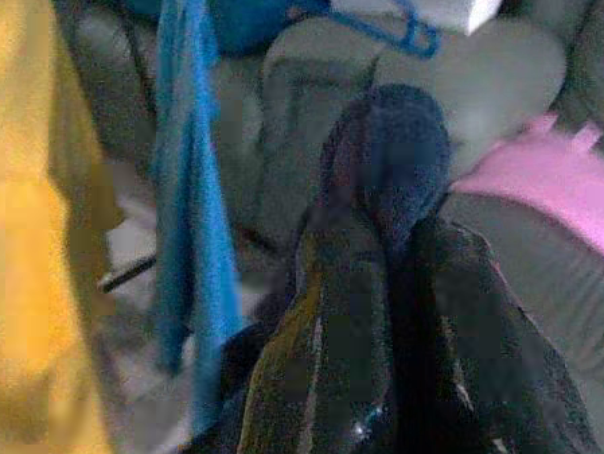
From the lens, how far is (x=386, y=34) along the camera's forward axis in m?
0.976

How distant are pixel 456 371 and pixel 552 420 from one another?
1.1 cm

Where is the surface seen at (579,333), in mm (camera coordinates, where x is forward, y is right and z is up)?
(819, 432, -166)

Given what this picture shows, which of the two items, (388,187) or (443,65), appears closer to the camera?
(388,187)

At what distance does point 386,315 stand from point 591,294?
0.834 m

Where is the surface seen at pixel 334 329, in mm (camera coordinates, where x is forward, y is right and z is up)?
(65, 4, -12)

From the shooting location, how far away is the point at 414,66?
889 millimetres

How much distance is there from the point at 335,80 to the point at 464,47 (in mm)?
251

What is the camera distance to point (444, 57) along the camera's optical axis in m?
0.911

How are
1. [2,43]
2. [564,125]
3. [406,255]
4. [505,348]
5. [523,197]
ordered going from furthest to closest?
[564,125] → [523,197] → [2,43] → [406,255] → [505,348]

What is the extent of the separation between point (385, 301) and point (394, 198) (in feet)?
0.082

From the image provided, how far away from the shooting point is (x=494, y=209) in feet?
2.708

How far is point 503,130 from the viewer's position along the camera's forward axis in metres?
0.942

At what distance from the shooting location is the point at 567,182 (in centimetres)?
86.7

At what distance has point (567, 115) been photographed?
3.922 feet

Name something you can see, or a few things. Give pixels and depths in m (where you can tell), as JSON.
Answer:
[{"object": "loose blue hanger", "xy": [382, 4]}, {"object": "dark navy garment", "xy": [390, 154], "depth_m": 0.094}]

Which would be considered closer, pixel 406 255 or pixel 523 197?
pixel 406 255

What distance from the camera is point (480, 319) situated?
6.3 cm
